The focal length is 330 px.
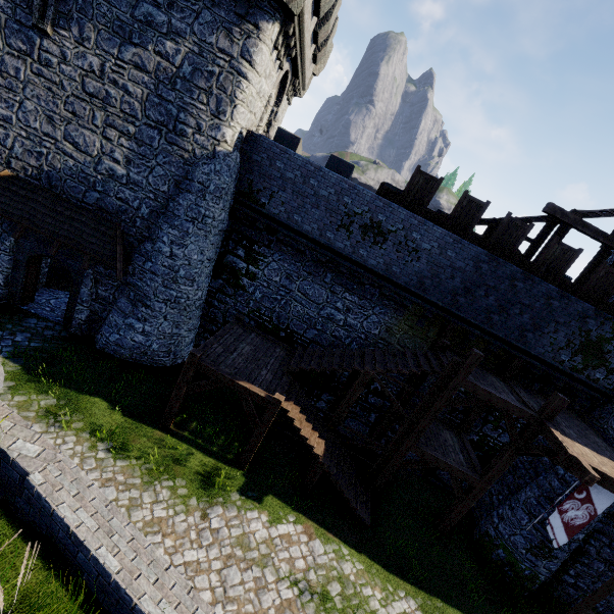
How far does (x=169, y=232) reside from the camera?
12.1 m

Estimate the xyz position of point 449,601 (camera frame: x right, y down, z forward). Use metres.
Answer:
(4.47, 9.27, 10.22)

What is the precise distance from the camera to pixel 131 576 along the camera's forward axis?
12.0 ft

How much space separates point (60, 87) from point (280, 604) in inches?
666

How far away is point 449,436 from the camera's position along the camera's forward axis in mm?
13776

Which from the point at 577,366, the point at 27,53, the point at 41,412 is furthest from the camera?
the point at 577,366

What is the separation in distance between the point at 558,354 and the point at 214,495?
13746 mm

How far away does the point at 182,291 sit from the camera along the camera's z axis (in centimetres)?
1268

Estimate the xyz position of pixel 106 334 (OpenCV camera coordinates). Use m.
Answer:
(-8.20, 1.11, 13.16)

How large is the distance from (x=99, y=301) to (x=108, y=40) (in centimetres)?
916

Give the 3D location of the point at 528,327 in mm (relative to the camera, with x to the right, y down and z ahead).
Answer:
(8733, 832, 13029)

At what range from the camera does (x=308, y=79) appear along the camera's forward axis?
18905mm

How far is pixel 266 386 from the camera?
10.7 metres

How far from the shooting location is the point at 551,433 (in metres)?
10.1

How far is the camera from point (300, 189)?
13.0 meters

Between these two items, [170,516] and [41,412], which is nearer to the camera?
[170,516]

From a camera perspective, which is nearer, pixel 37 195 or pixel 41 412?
pixel 41 412

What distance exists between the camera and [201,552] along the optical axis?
8323 mm

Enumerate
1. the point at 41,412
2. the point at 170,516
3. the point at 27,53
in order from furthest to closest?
the point at 27,53, the point at 41,412, the point at 170,516

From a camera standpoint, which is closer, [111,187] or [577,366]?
[111,187]

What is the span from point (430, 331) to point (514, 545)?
8.29 meters

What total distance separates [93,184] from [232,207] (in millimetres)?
5126

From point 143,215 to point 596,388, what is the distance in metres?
19.0
